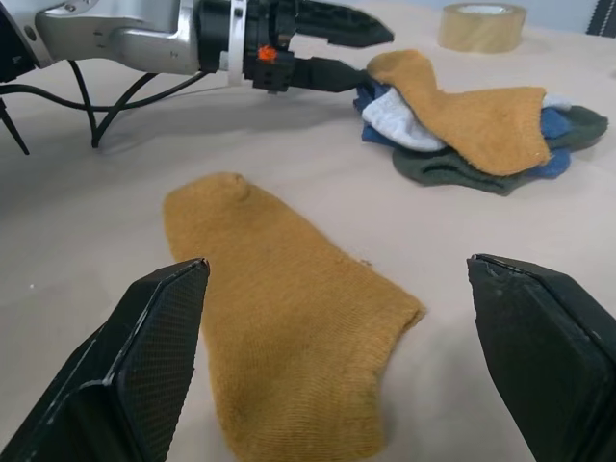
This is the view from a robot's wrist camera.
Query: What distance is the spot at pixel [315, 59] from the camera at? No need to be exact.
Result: About 30 centimetres from the camera.
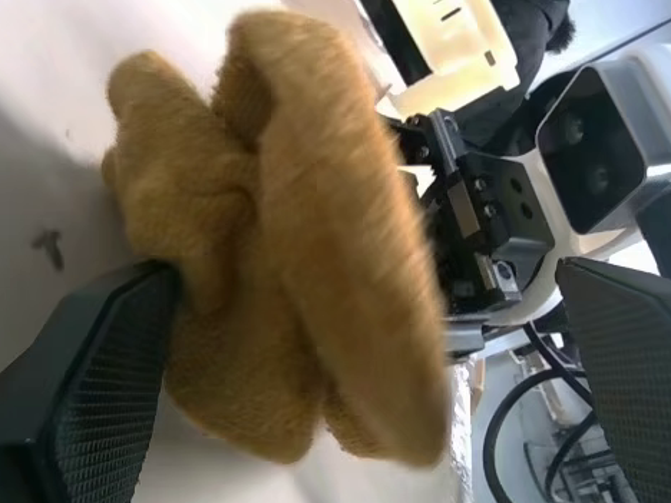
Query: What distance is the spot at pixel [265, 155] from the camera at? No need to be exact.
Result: About 8 centimetres from the camera.
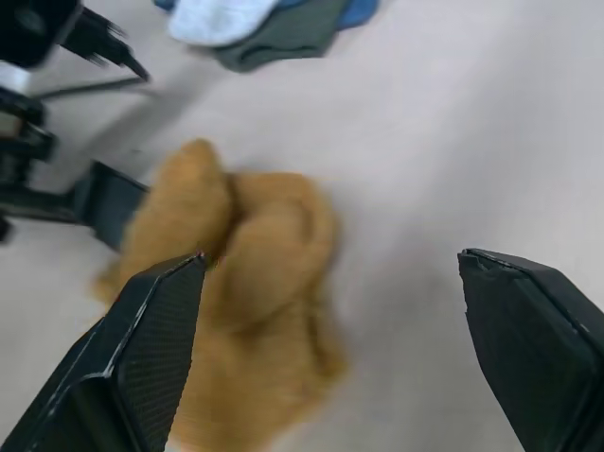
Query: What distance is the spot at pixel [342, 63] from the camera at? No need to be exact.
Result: About 23 centimetres from the camera.
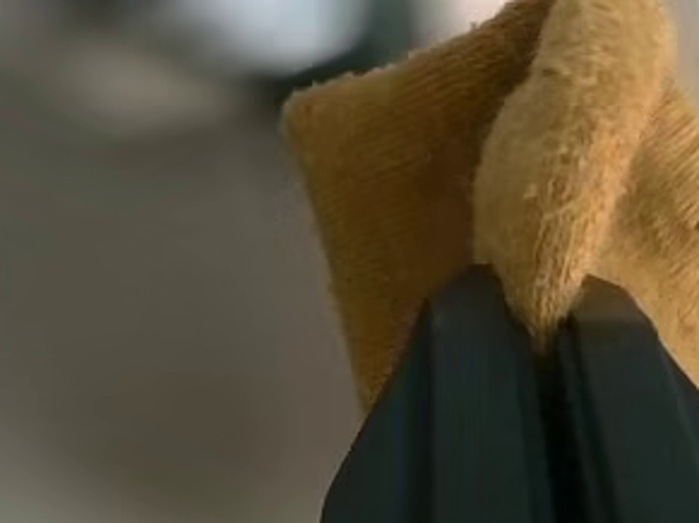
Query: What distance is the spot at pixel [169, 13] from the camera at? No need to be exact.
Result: About 16 centimetres from the camera.
